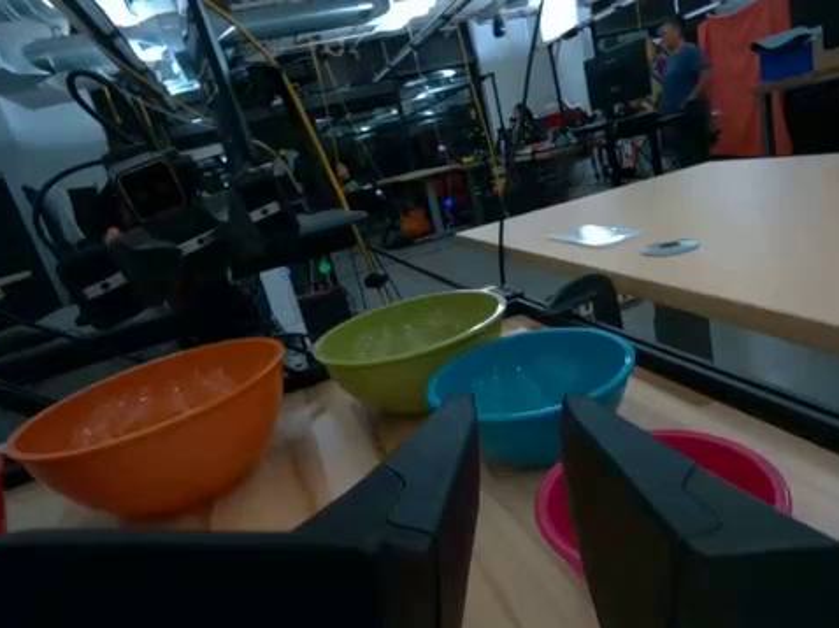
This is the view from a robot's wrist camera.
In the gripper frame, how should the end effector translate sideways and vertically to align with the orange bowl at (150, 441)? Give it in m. 0.226 meters left, 0.162 meters down
